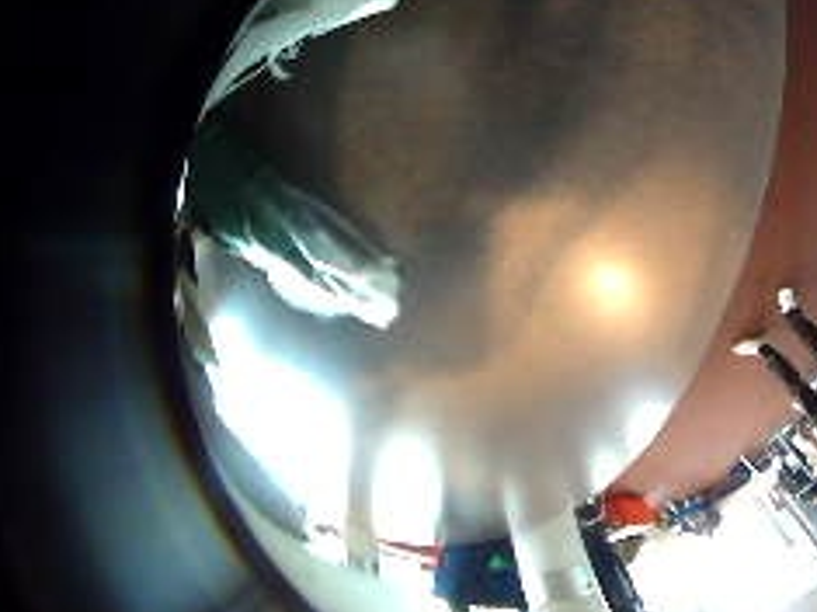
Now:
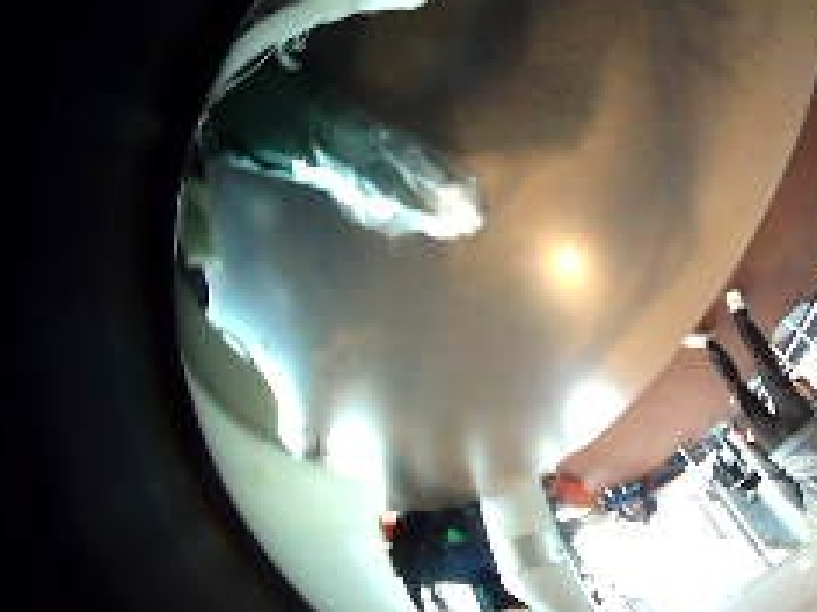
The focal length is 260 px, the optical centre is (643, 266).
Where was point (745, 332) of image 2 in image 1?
[804, 330]
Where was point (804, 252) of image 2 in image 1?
out of view
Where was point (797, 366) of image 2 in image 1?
out of view
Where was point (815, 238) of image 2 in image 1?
out of view
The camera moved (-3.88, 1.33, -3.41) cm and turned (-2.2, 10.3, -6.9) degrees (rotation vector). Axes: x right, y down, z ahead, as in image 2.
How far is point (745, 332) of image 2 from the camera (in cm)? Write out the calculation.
In image 1: (804, 330)
Lens distortion: too large to triangulate
Depth ≈ 144.0 cm
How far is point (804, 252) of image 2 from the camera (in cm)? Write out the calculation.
In image 1: out of view, so can't triangulate
Depth ≈ 185.9 cm
